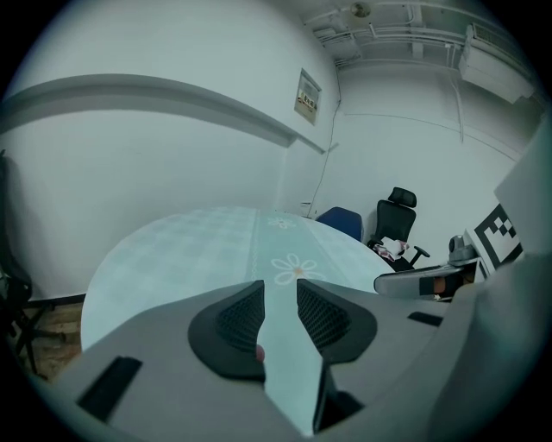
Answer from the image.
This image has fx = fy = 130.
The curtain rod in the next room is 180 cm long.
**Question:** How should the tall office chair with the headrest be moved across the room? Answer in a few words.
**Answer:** Push it gently by the backrest

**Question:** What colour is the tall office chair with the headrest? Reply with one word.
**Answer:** Black

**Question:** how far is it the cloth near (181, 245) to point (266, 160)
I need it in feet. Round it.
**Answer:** 4 ft

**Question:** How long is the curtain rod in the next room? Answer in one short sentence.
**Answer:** The curtain rod is 180 cm long.

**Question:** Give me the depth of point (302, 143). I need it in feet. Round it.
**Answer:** 4 ft

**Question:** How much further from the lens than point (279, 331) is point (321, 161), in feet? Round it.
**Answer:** 5 ft

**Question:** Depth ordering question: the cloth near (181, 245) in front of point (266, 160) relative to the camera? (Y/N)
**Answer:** Y

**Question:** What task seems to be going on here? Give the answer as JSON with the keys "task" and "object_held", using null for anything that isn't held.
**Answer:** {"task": "moving an open gripper over a covered table", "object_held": null}

